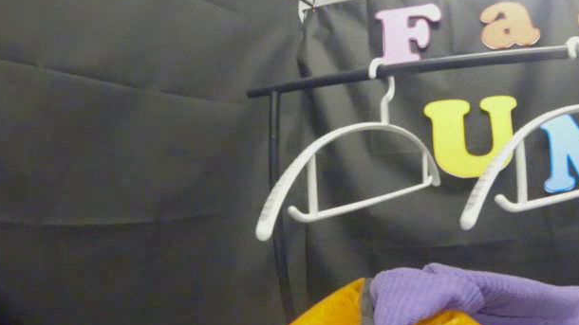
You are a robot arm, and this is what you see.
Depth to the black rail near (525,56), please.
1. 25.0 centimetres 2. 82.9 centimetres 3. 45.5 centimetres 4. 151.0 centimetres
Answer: 1
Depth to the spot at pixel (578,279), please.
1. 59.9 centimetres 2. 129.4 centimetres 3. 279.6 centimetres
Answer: 1
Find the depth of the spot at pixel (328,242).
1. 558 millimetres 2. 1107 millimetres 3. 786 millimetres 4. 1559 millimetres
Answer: 2
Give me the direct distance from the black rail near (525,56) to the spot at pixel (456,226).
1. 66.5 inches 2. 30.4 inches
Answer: 2
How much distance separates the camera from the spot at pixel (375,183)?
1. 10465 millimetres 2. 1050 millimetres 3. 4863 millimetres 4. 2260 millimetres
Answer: 2
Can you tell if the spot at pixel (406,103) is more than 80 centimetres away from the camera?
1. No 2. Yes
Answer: 2
